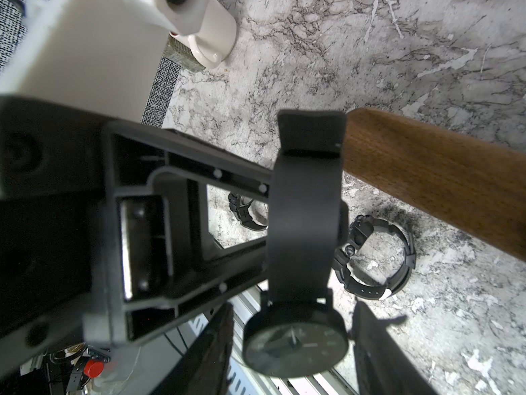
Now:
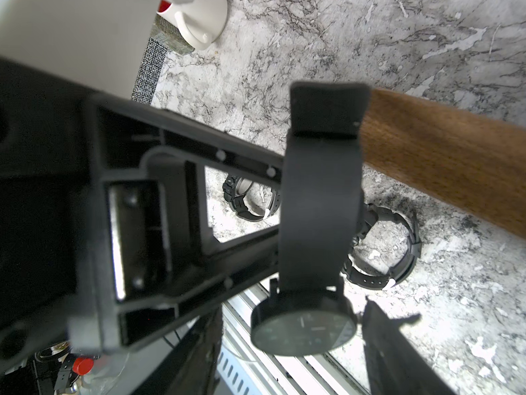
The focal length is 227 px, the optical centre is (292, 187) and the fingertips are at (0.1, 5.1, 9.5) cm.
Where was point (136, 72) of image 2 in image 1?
[150, 90]
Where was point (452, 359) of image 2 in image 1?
[449, 371]
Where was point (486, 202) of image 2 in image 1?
[469, 216]
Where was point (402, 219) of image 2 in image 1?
[398, 231]
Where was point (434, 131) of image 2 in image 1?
[419, 148]
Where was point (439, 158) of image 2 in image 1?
[425, 174]
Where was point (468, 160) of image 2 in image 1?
[452, 176]
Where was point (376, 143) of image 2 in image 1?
[368, 159]
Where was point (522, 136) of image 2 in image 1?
[499, 155]
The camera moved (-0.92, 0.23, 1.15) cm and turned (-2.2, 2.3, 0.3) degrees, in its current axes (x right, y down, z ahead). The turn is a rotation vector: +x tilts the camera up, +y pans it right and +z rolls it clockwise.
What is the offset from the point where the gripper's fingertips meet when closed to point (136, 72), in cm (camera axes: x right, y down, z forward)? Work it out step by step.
Match in image 1: (150, 90)
Lens distortion: small
With the camera's turn undone = (150, 90) rotated by (2.2, -2.3, -0.3) degrees = (134, 78)
Parallax in y = 78 − 72 = 6 px, too small to triangulate
Estimated depth ≈ 9.0 cm
Right of the camera ≈ -6.2 cm
Down from the camera ≈ -4.2 cm
Offset = (right, down, depth) − fingertips = (-6.2, -4.2, 9.0) − (0.1, 5.1, 9.5) = (-6.3, -9.3, -0.5) cm
Between the fingers? no
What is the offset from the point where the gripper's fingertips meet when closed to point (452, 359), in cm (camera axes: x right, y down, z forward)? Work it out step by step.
Match in image 1: (449, 371)
Lens distortion: small
With the camera's turn undone = (449, 371) rotated by (2.2, -2.3, -0.3) degrees = (433, 352)
Parallax in x = 433 − 452 = -19 px
Pixels from centre = 433 − 292 = 141 px
Depth = (focal length × move right − pixels from centre × move ahead) / parallax = (227 × (-0.92) − 141 × 1.15) / (-19) = (-208.84 − 162.15) / (-19) = -370.99 / (-19) = 19.5 cm
Right of the camera ≈ 13.8 cm
Down from the camera ≈ 13.8 cm
Offset = (right, down, depth) − fingertips = (13.8, 13.8, 19.5) − (0.1, 5.1, 9.5) = (13.7, 8.7, 10.0) cm
Between the fingers? no
